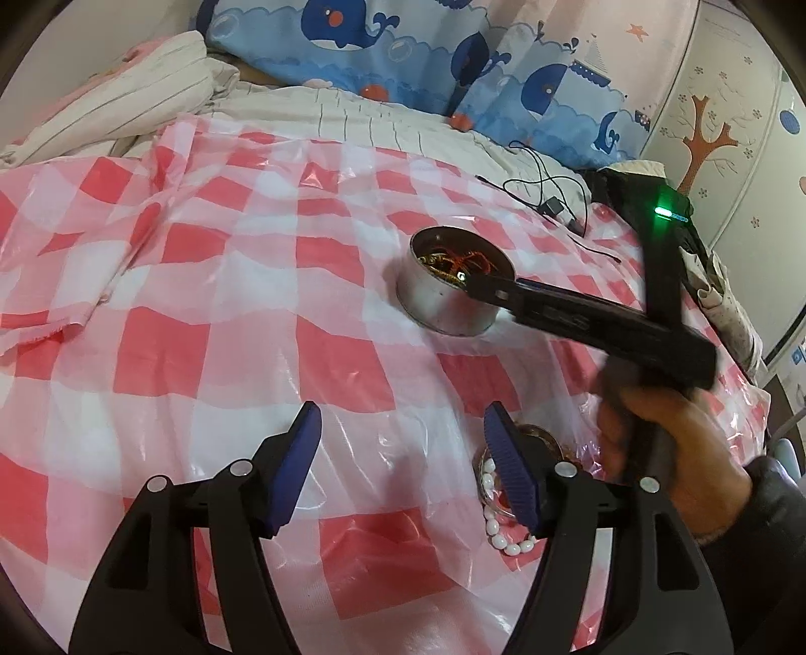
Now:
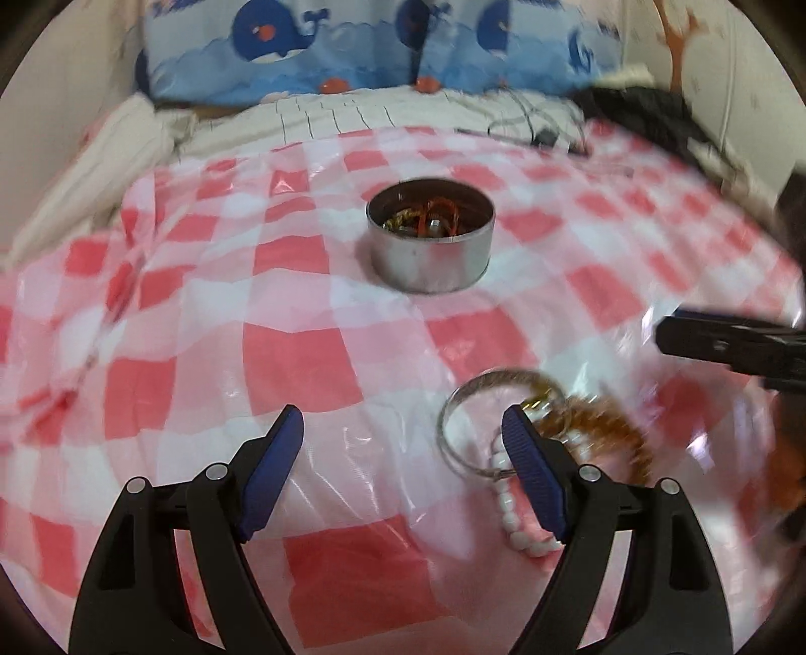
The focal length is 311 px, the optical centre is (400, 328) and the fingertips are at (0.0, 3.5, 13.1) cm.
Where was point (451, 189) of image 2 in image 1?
[483, 245]
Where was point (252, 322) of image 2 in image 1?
[295, 313]
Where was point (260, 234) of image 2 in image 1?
[297, 224]
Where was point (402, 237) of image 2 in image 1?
[435, 277]
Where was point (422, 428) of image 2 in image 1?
[439, 440]
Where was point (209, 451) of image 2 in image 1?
[244, 430]
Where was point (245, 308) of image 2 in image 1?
[288, 297]
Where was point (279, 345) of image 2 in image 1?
[323, 343]
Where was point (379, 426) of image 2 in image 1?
[405, 433]
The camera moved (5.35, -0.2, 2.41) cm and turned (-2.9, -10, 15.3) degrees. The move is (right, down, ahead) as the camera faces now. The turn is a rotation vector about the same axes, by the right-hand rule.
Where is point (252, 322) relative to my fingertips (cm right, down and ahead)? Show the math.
In image 1: (295, 313)
Lens distortion: too large to triangulate
Estimated depth ~ 15.5 cm
Right of the camera ~ -8.0 cm
Down from the camera ~ -0.3 cm
Offset = (right, down, depth) - fingertips = (-8.0, -0.3, 15.5) - (0.0, 3.5, 13.1) = (-8.0, -3.8, 2.4) cm
Is that point where the fingertips would close? no
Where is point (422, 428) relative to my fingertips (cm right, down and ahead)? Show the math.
In image 1: (439, 440)
Lens distortion: small
Without the rotation = (439, 440) rotated by (2.9, 10, -15.3) degrees = (522, 405)
Parallax in x = 522 - 422 = 100 px
Pixels from centre = 522 - 400 = 122 px
Depth = (focal length * move right - pixels from centre * move ahead) / parallax = (311 * 5.35 - 122 * 2.41) / 100 = (1663.85 - 294.02) / 100 = 1369.83 / 100 = 13.7 cm
Right of the camera ~ 1.0 cm
Down from the camera ~ 4.6 cm
Offset = (right, down, depth) - fingertips = (1.0, 4.6, 13.7) - (0.0, 3.5, 13.1) = (1.0, 1.1, 0.6) cm
Is that point where the fingertips would close? maybe
